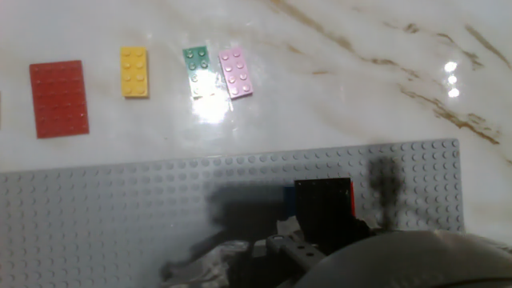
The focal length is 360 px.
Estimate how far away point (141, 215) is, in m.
0.243
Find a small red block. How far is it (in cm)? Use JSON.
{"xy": [56, 77], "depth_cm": 23.5}
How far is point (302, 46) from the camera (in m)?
0.258
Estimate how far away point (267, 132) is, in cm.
25.5
